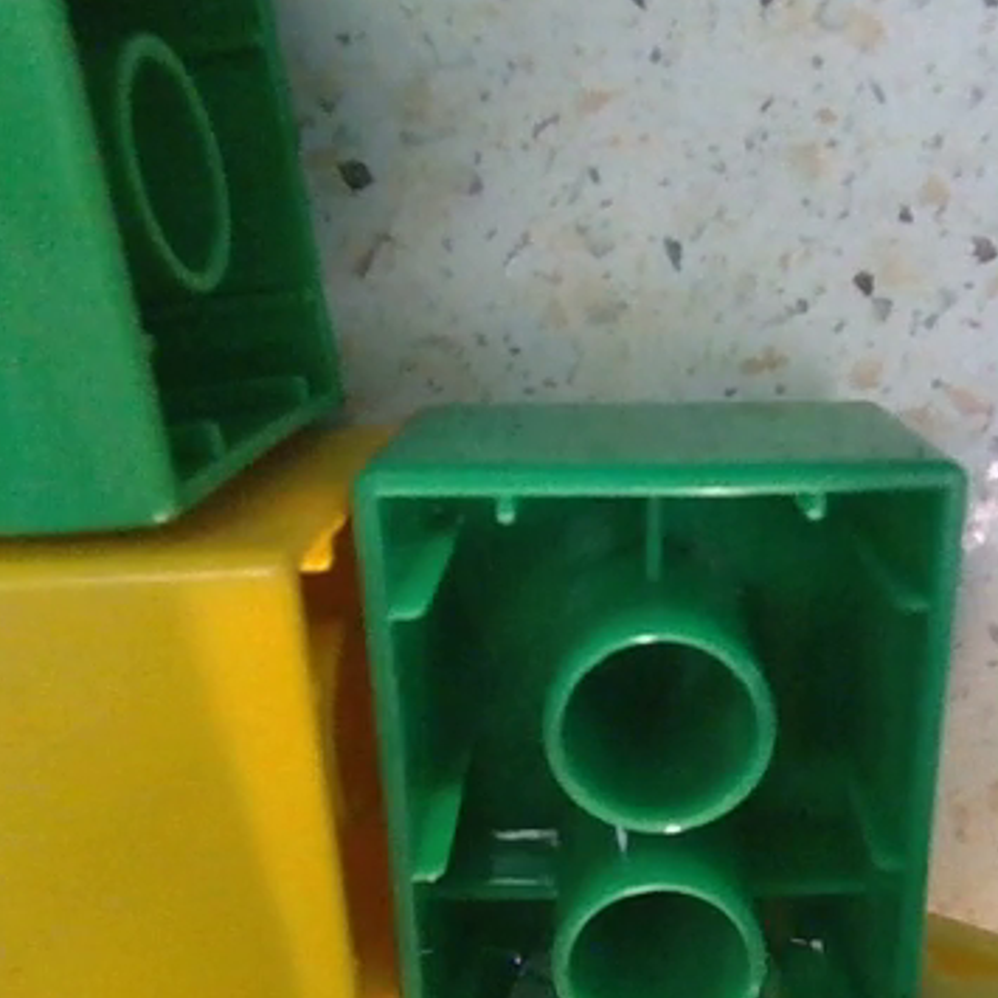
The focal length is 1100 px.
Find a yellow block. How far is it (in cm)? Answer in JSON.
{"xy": [68, 771], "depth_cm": 5.3}
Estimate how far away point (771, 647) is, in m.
0.080
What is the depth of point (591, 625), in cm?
6.4
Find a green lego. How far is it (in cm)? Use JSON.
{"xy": [656, 622], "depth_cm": 6.2}
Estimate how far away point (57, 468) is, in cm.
5.0
